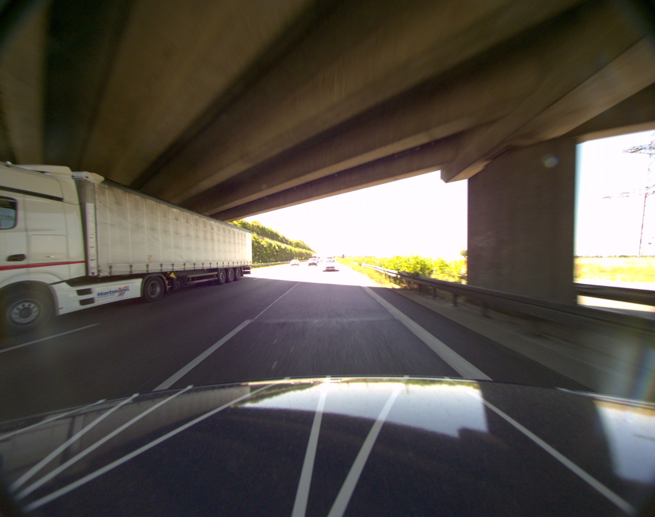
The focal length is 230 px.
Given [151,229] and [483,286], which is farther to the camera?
[151,229]

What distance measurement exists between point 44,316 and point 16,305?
0.59m

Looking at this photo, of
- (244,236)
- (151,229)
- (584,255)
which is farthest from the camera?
(244,236)

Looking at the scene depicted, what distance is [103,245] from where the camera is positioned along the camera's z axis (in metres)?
6.79

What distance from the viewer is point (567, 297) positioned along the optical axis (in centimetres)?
476

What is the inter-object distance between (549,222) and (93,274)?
11628mm

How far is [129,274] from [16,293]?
9.04 ft

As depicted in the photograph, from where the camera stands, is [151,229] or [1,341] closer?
[1,341]

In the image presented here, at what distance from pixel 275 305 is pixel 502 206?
7.27 metres

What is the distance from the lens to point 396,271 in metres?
12.3

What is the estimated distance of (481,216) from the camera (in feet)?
21.3

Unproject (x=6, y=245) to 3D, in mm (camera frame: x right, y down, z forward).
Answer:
(-6692, -317, 4773)

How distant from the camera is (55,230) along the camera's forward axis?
18.5 ft

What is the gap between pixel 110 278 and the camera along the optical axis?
22.8 ft

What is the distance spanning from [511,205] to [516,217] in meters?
0.37

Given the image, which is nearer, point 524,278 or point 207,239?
point 524,278

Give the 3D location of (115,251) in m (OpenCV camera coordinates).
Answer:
(-6.63, -0.31, 7.14)

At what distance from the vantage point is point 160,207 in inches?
362

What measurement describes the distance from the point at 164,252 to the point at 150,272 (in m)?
1.08

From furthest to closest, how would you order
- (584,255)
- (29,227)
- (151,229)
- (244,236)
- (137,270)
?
(244,236) → (151,229) → (137,270) → (29,227) → (584,255)

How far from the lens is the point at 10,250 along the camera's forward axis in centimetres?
483

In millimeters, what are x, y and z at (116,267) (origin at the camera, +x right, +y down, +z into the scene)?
(-6608, 204, 7142)

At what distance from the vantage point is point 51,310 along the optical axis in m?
5.48
